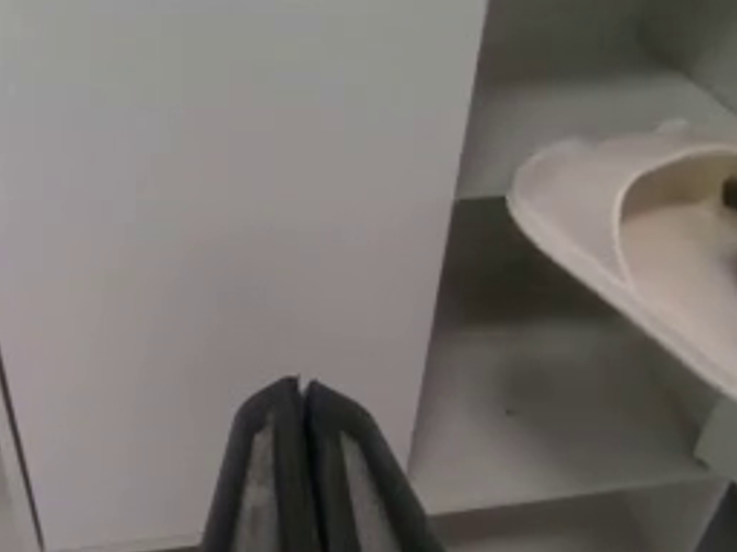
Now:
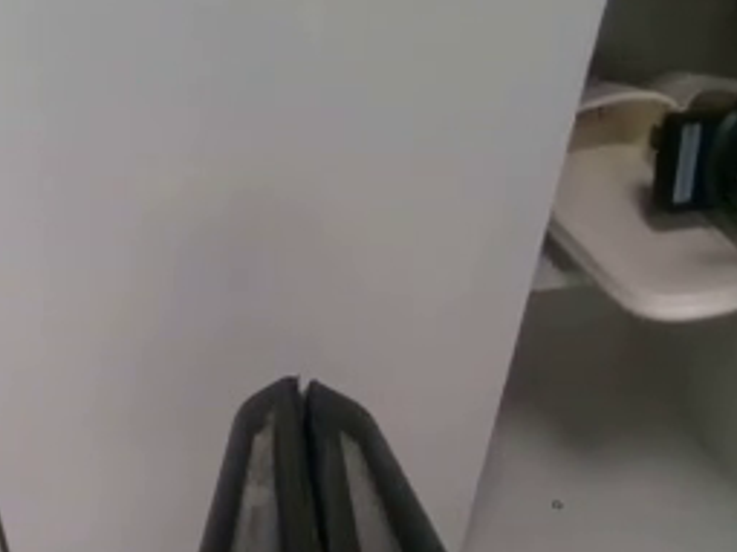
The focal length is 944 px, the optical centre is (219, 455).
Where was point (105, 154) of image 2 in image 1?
[104, 55]
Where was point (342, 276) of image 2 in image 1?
[300, 167]
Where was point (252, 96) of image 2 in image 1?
[222, 8]
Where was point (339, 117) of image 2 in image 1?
[292, 27]
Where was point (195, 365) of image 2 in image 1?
[179, 246]
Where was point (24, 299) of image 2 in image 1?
[38, 182]
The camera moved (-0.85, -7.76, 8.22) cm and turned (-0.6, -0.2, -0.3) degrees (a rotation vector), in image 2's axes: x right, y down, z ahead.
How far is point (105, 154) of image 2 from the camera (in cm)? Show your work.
Match in image 1: (104, 55)
Lens distortion: small
Without the rotation = (104, 55) rotated by (0.6, 0.2, 0.3) degrees = (109, 43)
Disparity in y = 43 − 154 = -111 px
Pixels from centre = 43 − 455 = -412 px
Depth = (focal length × move down − pixels from centre × move ahead) / disparity = (944 × (-7.76) − (-412) × 8.22) / (-111) = (-7325.44 − (-3386.64)) / (-111) = -3938.8 / (-111) = 35.5 cm
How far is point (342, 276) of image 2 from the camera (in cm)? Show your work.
Match in image 1: (300, 167)
Lens distortion: small
Without the rotation = (300, 167) rotated by (0.6, 0.2, 0.3) degrees = (305, 157)
Disparity in y = 157 − 276 = -119 px
Pixels from centre = 157 − 455 = -298 px
Depth = (focal length × move down − pixels from centre × move ahead) / disparity = (944 × (-7.76) − (-298) × 8.22) / (-119) = (-7325.44 − (-2449.56)) / (-119) = -4875.88 / (-119) = 41.0 cm
